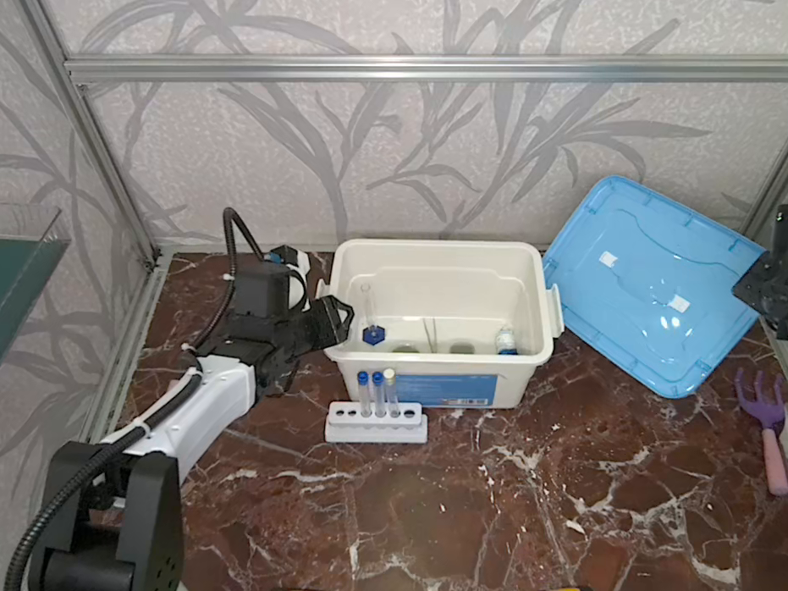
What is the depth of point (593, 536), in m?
0.887
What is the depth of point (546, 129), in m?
1.089
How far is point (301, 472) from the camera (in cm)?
94.9
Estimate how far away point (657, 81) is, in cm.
102.6
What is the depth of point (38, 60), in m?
0.934
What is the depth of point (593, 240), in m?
1.032
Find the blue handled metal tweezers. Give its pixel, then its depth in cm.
(414, 510), 90.8 cm
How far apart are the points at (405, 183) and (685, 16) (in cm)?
52.9
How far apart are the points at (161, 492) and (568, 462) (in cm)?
66.4
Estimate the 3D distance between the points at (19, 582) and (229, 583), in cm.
46.9
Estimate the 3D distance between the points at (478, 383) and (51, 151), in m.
0.759
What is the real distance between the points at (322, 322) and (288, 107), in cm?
42.6
